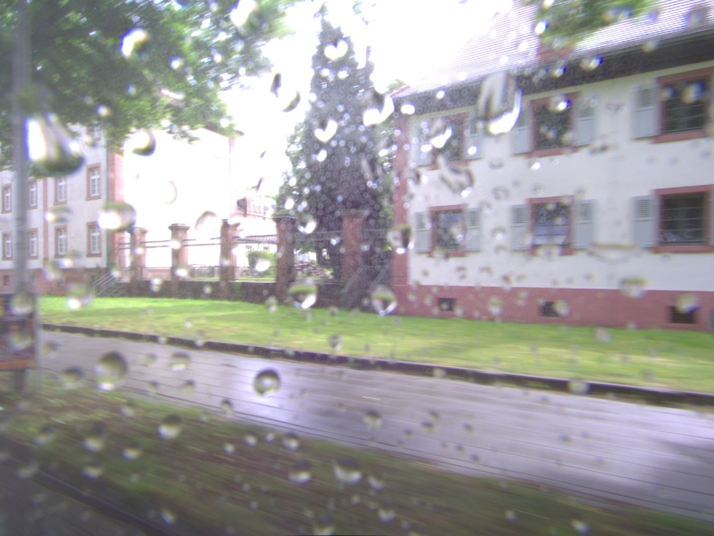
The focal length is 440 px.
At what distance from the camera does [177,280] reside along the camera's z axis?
2190 cm

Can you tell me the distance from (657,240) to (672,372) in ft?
26.8

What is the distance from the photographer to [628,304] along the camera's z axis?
1257cm

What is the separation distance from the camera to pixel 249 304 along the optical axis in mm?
17490

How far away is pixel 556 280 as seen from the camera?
533 inches

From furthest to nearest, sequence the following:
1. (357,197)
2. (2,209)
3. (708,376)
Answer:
1. (2,209)
2. (357,197)
3. (708,376)

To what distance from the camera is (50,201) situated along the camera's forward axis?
28170 mm

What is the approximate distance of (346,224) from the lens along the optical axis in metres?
16.9

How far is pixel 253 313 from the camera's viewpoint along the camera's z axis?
13459mm

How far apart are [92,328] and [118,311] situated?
288cm

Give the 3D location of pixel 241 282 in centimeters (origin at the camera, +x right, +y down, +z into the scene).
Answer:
(-528, 62, 1972)

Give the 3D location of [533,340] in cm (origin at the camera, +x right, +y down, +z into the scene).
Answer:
(339, 135, 860)

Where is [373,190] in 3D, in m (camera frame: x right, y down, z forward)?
(0.66, -2.97, 17.50)

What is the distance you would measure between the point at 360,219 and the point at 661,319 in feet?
32.3

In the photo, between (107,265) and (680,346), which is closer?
(680,346)

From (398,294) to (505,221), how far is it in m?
4.34

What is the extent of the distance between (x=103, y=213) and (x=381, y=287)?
18685 millimetres

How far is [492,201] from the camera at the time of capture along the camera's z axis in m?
14.5

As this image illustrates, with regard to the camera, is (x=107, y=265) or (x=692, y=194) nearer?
(x=692, y=194)

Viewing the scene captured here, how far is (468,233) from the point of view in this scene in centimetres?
1476

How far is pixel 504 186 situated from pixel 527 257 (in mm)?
2267

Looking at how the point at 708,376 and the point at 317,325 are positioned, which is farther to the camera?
the point at 317,325

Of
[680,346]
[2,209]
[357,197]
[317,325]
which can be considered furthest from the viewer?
[2,209]
